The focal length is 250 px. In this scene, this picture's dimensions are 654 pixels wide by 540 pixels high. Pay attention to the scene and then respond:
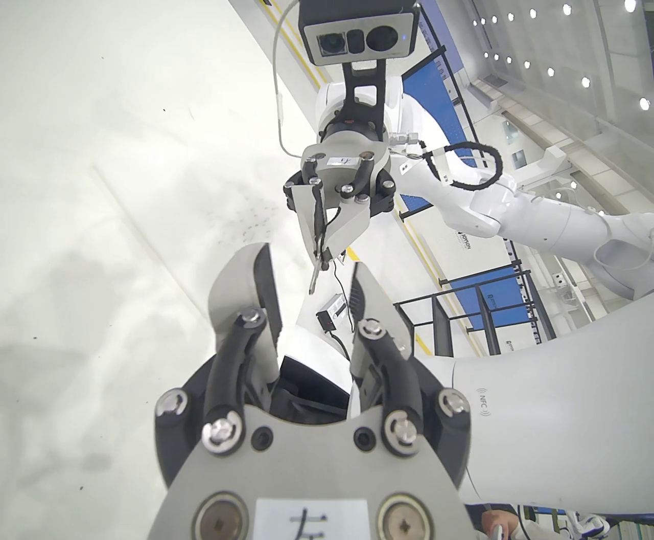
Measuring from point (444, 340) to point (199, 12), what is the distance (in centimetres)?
222.4

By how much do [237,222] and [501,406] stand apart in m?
0.441

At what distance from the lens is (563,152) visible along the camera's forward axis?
3.851 metres

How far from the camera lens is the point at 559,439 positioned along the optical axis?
265 mm

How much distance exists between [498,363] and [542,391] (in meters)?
0.070

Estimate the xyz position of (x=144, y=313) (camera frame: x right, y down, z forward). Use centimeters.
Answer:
(-16.0, 3.9, 22.1)

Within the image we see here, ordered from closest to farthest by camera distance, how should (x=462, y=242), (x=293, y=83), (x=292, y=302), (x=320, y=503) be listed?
(x=320, y=503) < (x=292, y=302) < (x=293, y=83) < (x=462, y=242)

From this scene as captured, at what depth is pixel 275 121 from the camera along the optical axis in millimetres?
486

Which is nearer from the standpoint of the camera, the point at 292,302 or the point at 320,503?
the point at 320,503

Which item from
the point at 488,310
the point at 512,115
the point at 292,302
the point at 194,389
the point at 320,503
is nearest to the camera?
the point at 320,503

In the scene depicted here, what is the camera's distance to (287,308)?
0.373 metres

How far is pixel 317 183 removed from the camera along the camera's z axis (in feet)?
0.588

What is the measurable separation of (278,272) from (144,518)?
0.292 metres

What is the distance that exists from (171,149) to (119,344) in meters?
0.226

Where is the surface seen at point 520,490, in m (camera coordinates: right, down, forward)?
(0.266, 0.288, 0.287)

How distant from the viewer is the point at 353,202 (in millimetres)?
174

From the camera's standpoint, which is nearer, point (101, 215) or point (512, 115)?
point (101, 215)

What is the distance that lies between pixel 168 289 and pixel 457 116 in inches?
126.96

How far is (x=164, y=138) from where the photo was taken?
28.2 cm

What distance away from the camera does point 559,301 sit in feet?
13.106

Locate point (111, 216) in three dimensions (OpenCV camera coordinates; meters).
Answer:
(-0.192, -0.051, 0.218)

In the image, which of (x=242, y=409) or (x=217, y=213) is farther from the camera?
(x=217, y=213)

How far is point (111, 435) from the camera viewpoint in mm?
177
